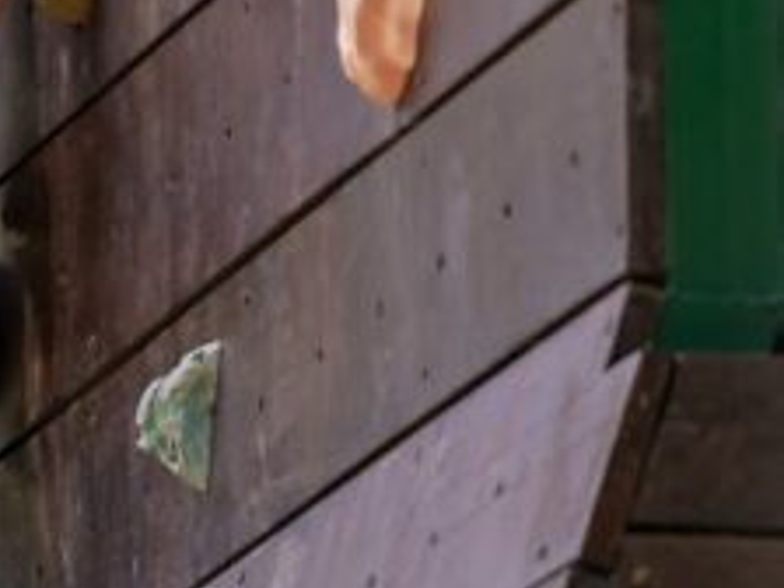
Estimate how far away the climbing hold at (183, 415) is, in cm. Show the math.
Edges: (214, 340), (199, 491)
Physical size ≈ 14.0 cm
Apparent size = √((214 − 199)² + (491 − 340)²) = 152 px
Focal length ≈ 9790 px
Depth = focal length × physical size / apparent size = 9790 × 14.0 / 152 = 901.7 cm
